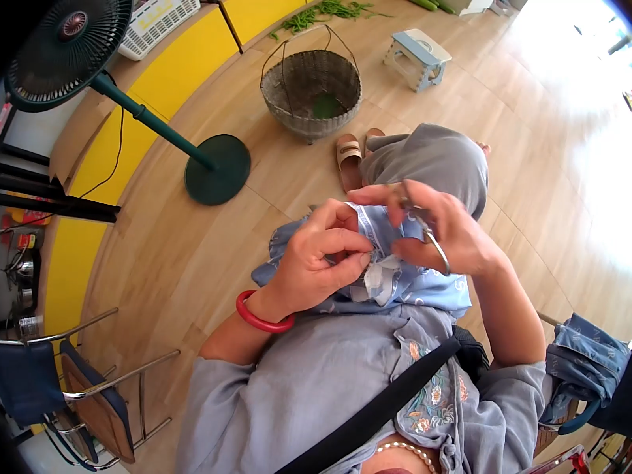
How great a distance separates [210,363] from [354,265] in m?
0.241

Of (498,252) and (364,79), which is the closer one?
(498,252)

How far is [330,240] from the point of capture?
210 mm

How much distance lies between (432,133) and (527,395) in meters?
0.404

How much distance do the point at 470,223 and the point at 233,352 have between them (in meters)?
0.314

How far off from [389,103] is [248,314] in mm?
1005

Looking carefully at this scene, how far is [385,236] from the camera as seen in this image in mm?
258

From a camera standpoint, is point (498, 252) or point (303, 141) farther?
point (303, 141)

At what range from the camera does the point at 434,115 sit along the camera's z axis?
85.9 cm

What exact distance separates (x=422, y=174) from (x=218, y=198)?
80.8 cm

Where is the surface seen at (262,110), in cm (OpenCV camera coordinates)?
(-23.6, -54.8, 92.2)

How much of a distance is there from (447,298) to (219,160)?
0.887 meters

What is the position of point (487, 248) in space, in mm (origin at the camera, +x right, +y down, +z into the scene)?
(153, 8, 177)

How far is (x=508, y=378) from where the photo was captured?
19.1 cm

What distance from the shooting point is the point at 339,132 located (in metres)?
0.906

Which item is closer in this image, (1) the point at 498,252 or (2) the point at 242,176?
(1) the point at 498,252

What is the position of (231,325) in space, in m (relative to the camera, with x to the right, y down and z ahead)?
(-0.112, 0.114, 0.291)

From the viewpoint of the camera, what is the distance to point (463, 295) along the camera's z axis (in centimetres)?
35.6

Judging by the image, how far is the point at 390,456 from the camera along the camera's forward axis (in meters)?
0.133

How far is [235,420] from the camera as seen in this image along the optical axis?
7.02 inches

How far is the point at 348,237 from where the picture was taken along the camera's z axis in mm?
213
